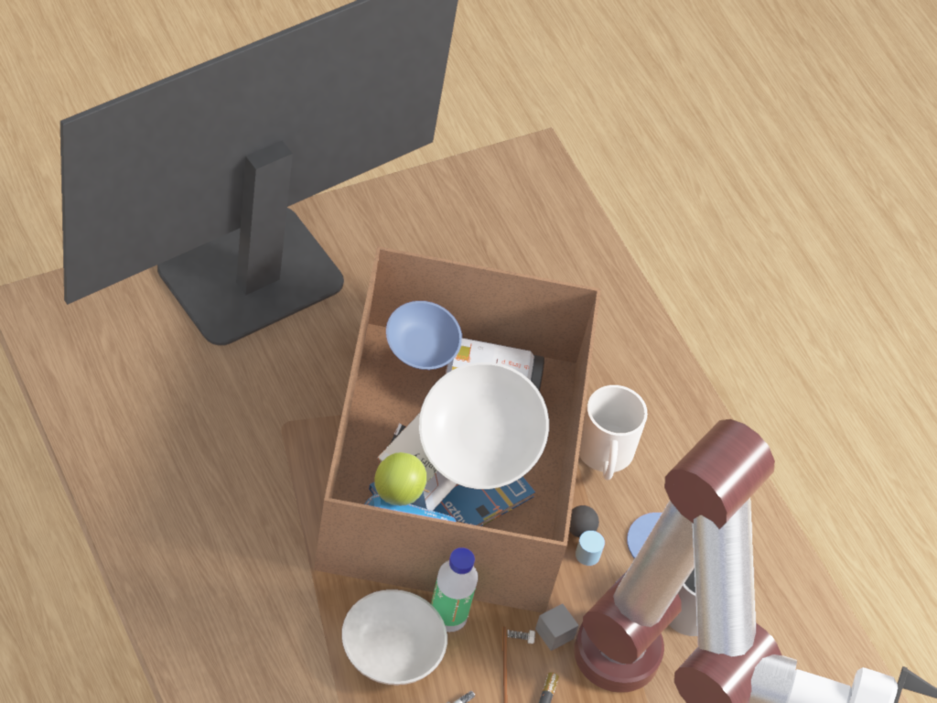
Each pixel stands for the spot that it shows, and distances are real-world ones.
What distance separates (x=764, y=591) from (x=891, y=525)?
123.4cm

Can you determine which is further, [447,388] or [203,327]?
[203,327]

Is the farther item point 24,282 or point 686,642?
point 24,282

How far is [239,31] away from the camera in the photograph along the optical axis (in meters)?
4.655

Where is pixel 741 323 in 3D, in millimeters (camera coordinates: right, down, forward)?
(522, -53, 4388)

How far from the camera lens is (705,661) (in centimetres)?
252.6

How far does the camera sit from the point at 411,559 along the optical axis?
9.413ft

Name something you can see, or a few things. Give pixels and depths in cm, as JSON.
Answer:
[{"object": "bottle", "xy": [456, 589], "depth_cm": 281.3}, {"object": "block", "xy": [556, 627], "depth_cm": 287.9}]

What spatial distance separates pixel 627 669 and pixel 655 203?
1819mm

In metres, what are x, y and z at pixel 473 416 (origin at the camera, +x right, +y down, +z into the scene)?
(0.006, 0.082, 2.921)

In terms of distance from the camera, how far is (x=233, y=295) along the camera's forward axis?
3144 millimetres

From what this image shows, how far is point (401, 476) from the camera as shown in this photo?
283.3cm

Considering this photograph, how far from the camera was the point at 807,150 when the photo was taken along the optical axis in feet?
15.310

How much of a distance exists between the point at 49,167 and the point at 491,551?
1868 millimetres

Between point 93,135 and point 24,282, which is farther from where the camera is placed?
point 24,282

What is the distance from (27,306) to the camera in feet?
10.176

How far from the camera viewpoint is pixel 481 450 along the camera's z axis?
2910 millimetres

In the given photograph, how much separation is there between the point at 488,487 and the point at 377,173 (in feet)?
5.639
